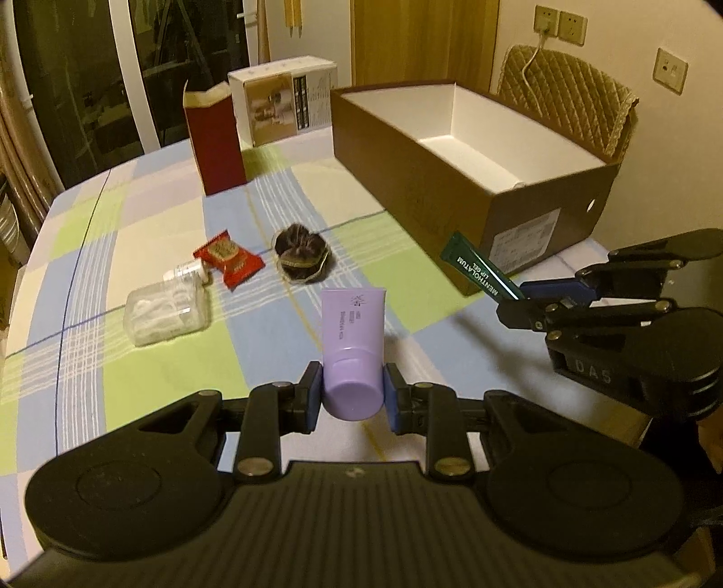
Q1. how far is it the purple tube at (x=354, y=335) to the small white bottle at (x=187, y=272)
A1. 24 centimetres

Q2. Which sits closer to the camera, the counter at (x=149, y=376) or the red snack packet at (x=228, y=263), in this frame?
A2. The counter

Q3. what's the real distance point (x=188, y=32) to the counter at (x=149, y=376)
A3. 183 centimetres

Q4. Depth reading at point (x=188, y=32)?
A4. 122 centimetres

Q5. Does the small white bottle at (x=187, y=272) or the purple tube at (x=354, y=335) sit farther from the camera?
A5. The small white bottle

Q6. ok so the dark scrunchie at (x=300, y=253) and point (x=204, y=362), which one is further away from the camera in this shot
A6. The dark scrunchie at (x=300, y=253)

Q7. So which is further, point (x=457, y=238) or point (x=406, y=363)?
A7. Point (x=406, y=363)

Q8. Which of point (x=320, y=193) and point (x=128, y=369) is the camera farther from?
A8. Point (x=320, y=193)

